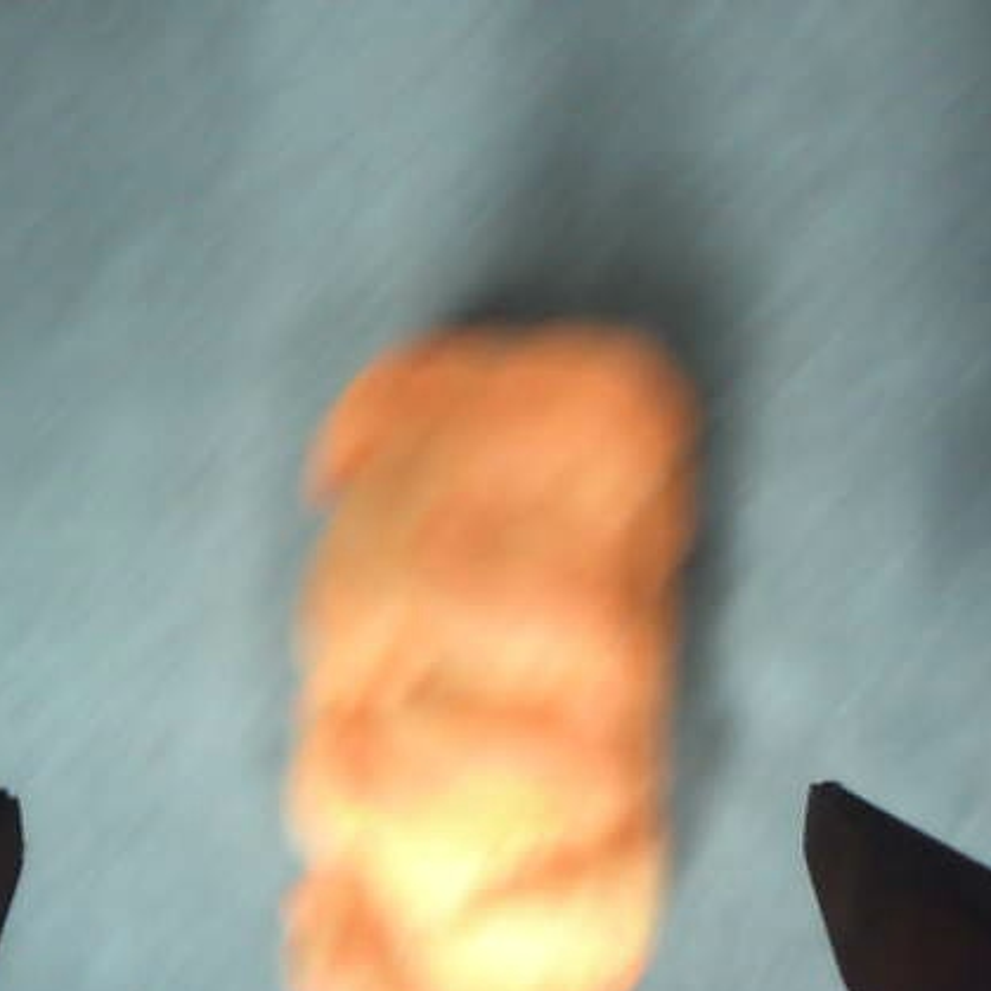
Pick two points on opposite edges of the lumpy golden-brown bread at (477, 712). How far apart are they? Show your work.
Physical span ≈ 5.3 cm
Edges: (302, 702), (665, 724)
Span in the image = √((665 − 302)² + (724 − 702)²) = 364 px
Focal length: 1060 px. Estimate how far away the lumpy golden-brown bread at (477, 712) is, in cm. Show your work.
Depth = focal length × physical span / span in the image = 1060 × 5.3 / 364 = 15.4 cm
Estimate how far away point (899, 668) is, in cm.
16.6
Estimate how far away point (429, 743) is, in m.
0.141
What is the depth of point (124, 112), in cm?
19.3
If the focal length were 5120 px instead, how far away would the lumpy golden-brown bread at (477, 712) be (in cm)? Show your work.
Depth = focal length × physical span / span in the image = 5120 × 5.3 / 364 = 74.5 cm
